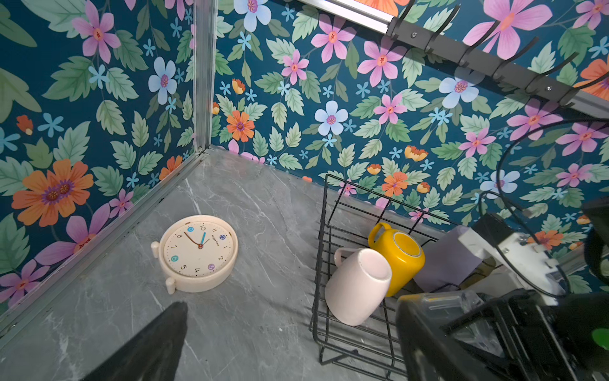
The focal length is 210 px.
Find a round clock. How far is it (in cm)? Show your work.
Pixel: (195, 250)
Opposite edges: (184, 218), (212, 288)
Span in pixels = √((212 - 184)² + (288 - 218)²) = 75 px
True span ≈ 13.1 cm
Depth = focal length · true span / span in pixels = 210 · 13.1 / 75 = 36.7 cm
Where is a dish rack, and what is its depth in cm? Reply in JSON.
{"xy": [362, 348], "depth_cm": 32.6}
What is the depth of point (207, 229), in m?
0.39
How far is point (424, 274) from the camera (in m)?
0.43
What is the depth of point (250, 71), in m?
0.55
